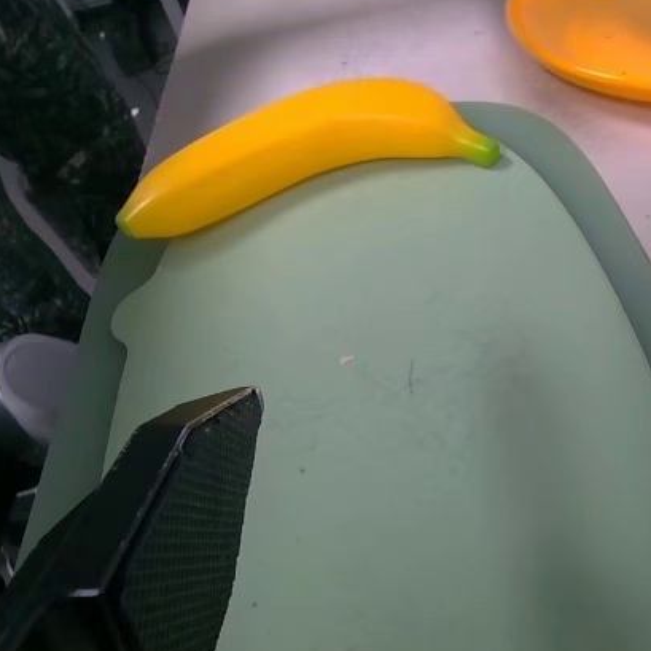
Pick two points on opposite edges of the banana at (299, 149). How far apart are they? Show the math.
Real size ~ 13.3 cm
Endpoints: (138, 185), (456, 114)
Apparent size = sqrt((456 - 138)**2 + (185 - 114)**2) = 326 px
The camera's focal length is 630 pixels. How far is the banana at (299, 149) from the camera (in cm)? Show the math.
Depth = focal length * real size / apparent size = 630 * 13.3 / 326 = 25.7 cm
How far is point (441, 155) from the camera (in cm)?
26.3
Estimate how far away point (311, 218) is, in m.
0.266
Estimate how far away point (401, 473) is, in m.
0.185
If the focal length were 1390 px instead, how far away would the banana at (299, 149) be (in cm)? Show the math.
Depth = focal length * real size / apparent size = 1390 * 13.3 / 326 = 56.7 cm
